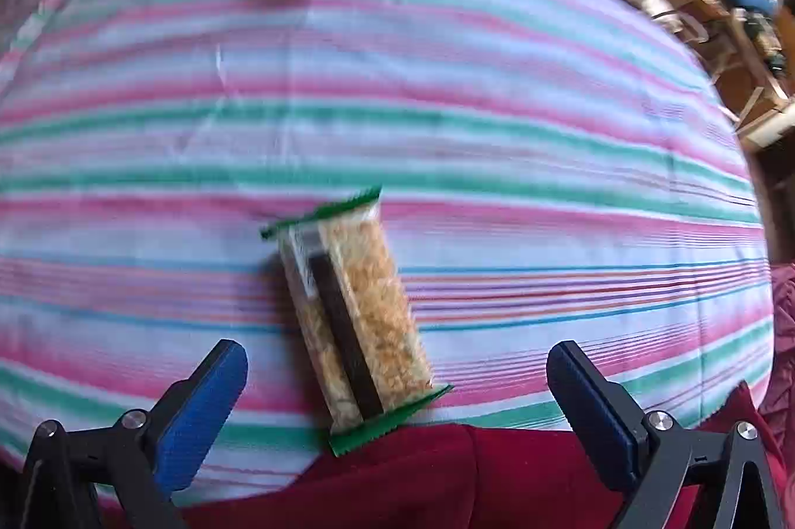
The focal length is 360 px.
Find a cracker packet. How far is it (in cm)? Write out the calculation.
Pixel: (360, 333)
Endpoints: (304, 339), (408, 302)
Span in pixels = √((408 − 304)² + (339 − 302)²) = 110 px
True span ≈ 4.9 cm
Distance = focal length × true span / span in pixels = 360 × 4.9 / 110 = 16.0 cm
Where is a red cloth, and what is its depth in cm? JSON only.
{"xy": [448, 504], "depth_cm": 10.3}
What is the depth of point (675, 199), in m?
0.250
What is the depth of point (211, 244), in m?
0.171
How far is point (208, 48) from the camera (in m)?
0.208
